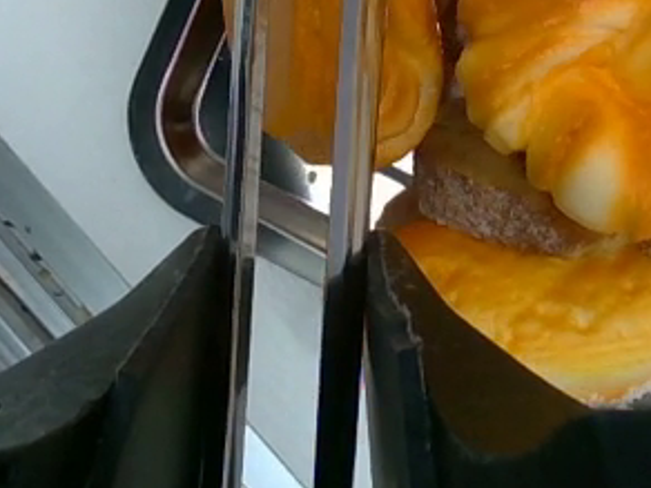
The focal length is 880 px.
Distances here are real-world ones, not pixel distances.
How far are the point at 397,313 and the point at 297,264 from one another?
20.1 centimetres

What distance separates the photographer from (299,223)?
0.302 meters

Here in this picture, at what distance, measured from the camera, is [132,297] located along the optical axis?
0.365ft

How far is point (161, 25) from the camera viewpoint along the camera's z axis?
0.296 meters

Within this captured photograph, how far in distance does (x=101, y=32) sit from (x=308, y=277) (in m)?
0.114

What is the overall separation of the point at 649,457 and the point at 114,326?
0.076 m

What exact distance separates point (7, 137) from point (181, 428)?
25.0 centimetres

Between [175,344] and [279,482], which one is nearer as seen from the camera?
[175,344]

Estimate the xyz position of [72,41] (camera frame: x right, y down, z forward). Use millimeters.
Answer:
(-91, -73, 310)

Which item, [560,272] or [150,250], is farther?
[150,250]

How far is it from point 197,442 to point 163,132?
201 mm

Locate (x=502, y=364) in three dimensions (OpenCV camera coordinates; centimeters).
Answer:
(1.8, 1.2, 9.1)

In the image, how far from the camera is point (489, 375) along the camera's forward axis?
0.284ft

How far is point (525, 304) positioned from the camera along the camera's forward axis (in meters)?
0.236

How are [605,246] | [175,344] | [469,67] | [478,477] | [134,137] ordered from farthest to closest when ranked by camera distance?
[134,137] > [605,246] > [469,67] > [175,344] > [478,477]

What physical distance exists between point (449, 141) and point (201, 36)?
10.6 centimetres

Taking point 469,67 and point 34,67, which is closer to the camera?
point 469,67

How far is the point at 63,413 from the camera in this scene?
0.237 ft

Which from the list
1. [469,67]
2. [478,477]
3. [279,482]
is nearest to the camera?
[478,477]

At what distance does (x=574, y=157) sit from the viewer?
193 mm

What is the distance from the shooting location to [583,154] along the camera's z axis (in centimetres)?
19.2

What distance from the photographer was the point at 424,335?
98 mm

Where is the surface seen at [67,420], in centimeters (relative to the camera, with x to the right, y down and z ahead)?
(-1.9, 1.3, 6.7)
